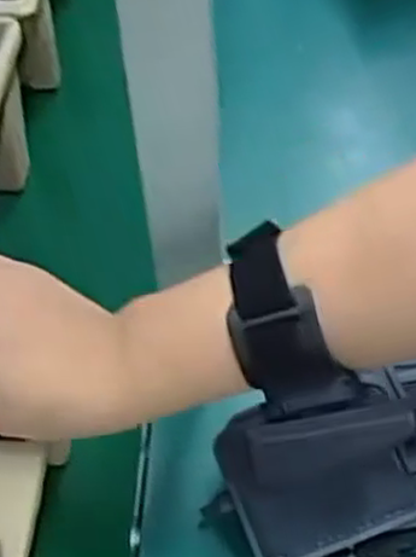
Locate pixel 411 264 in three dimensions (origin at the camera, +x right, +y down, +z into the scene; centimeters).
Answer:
(7.1, -0.4, 31.6)

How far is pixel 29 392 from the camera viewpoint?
0.37 metres

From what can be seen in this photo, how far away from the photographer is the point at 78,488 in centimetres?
48.1

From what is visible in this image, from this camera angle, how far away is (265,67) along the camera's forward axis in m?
0.68

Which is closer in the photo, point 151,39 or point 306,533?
point 306,533

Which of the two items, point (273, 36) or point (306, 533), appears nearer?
point (306, 533)

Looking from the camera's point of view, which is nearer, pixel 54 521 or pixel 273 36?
pixel 54 521

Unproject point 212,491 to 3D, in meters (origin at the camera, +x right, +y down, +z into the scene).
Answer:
(0.003, 0.115, 0.474)

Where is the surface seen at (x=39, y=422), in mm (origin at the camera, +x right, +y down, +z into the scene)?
(-71, 61, 373)

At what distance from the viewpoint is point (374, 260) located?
31.9 cm

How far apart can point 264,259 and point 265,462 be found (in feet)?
0.51

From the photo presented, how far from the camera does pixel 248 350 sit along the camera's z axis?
1.129 feet

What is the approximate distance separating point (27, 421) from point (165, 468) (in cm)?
13.3

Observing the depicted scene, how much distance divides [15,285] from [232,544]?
180mm

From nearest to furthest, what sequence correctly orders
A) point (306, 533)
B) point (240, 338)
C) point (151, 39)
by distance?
point (240, 338), point (306, 533), point (151, 39)

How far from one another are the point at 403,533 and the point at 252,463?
0.09 metres

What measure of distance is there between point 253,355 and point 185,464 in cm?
15.9

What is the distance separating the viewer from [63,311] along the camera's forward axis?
1.258 feet

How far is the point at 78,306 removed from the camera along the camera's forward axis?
38.7 cm

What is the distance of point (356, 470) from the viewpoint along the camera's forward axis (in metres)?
0.46

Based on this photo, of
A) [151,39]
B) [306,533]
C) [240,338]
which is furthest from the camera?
[151,39]

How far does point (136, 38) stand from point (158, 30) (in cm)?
1.9

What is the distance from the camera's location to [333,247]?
327mm
